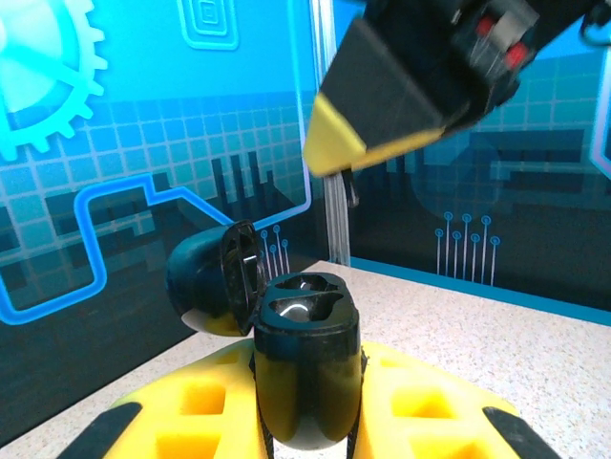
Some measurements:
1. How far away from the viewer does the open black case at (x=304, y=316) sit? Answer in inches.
approx. 2.8 in
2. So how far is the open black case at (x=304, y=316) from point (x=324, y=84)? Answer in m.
approx. 0.125 m
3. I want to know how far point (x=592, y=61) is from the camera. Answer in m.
approx. 0.547 m
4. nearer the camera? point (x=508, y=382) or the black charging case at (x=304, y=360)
the black charging case at (x=304, y=360)
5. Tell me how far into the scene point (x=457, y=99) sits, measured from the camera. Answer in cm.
approx. 14.6 cm
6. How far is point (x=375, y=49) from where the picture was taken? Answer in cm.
approx. 15.3 cm
